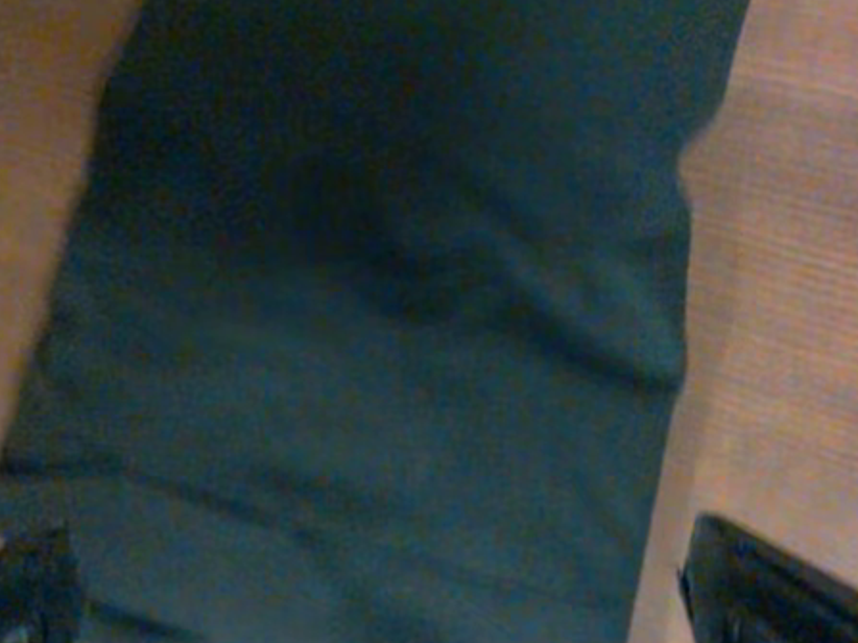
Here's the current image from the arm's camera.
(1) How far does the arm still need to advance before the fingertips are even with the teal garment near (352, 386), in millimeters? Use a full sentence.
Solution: Along where the gripper points, the separation between its tips and the teal garment near (352, 386) is 84 mm.
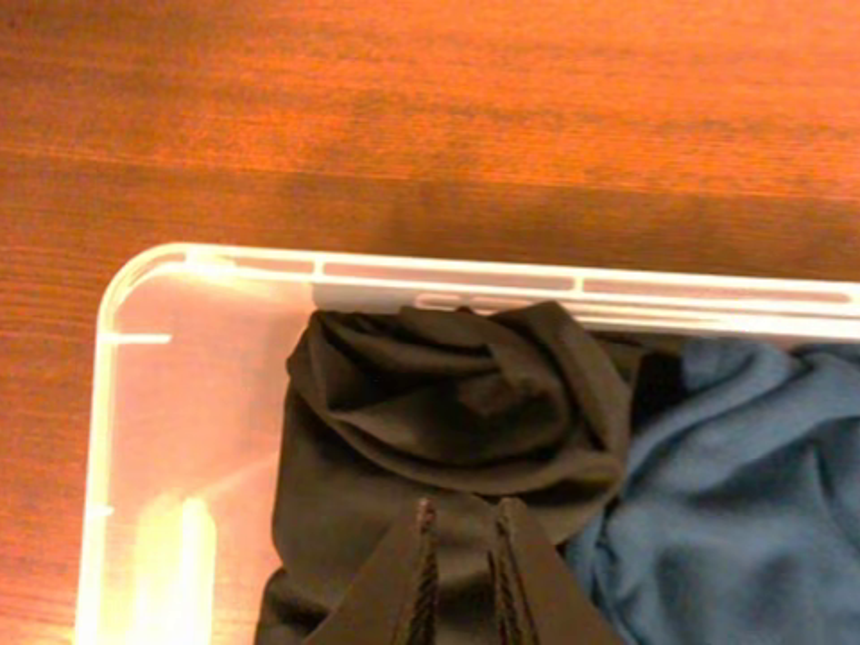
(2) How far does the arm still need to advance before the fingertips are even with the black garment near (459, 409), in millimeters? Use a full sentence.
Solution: Along where the gripper points, the separation between its tips and the black garment near (459, 409) is 111 mm.
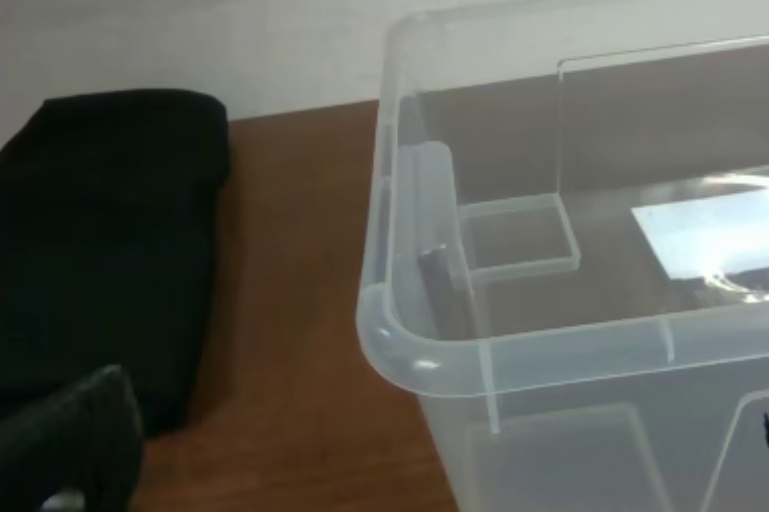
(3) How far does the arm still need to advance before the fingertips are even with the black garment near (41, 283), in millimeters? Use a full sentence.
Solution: Along where the gripper points, the separation between its tips and the black garment near (41, 283) is 216 mm.
